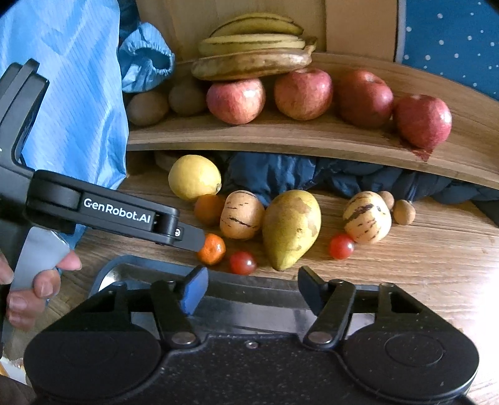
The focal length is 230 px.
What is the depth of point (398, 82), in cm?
21.4
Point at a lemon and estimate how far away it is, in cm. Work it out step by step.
Pixel: (193, 178)
Edges: (168, 183), (218, 170)
Span in the image = sqrt((218 - 168)^2 + (183 - 170)^2) = 52 px
Actual span ≈ 5.9 cm
Depth = focal length * actual span / span in the image = 230 * 5.9 / 52 = 26.1 cm
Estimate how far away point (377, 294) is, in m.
0.080
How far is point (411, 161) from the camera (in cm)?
19.4
